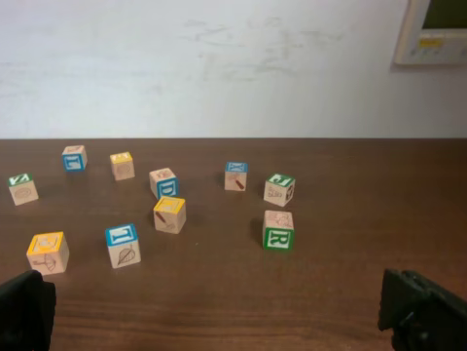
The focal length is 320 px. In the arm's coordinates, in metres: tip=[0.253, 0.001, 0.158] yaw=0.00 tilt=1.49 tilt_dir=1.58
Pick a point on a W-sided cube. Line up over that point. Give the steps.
W-sided cube: pixel (122, 239)
Going straight down, the gripper lands: below the picture
Error right in the picture ≈ -0.085 m
Error up in the picture ≈ 0.181 m
Picture right, in the arm's axes = (cos(yaw), sin(yaw)) = (cos(0.00), sin(0.00)) = (1.000, 0.000)
Picture up, in the arm's axes = (-sin(yaw), cos(yaw)) = (0.000, 1.000)
Move = error right · picture right + error up · picture up = -0.085 · (1.000, 0.000) + 0.181 · (0.000, 1.000) = (-0.085, 0.181) m
New position = tip + move = (0.253, 0.001) + (-0.085, 0.181) = (0.168, 0.182) m
Length of the move = √((-0.085)² + 0.181²) = 0.200 m
Lined up before the move (within 0.02 m)? 0.200 ≥ 0.02, so no
